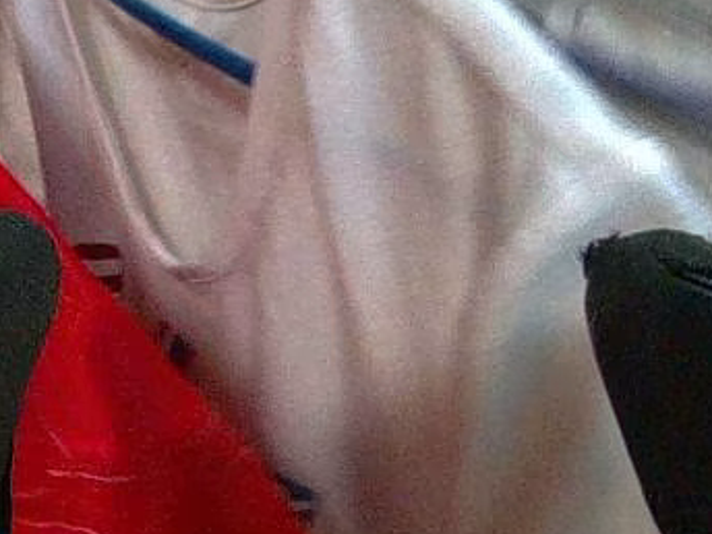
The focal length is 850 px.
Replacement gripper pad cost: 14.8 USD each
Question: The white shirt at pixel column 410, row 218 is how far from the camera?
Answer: 228 mm

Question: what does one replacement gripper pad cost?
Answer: One replacement gripper pad costs 14.8 USD.

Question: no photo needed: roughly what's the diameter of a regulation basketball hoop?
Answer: A regulation basketball hoop is about 45 cm (18 inches) across on the inside.

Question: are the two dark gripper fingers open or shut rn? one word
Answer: Open

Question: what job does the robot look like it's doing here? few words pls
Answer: Handling clothes, likely with a hanger

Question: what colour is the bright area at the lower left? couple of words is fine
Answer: Bright red

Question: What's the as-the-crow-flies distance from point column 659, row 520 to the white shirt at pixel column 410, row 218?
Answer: 144 mm

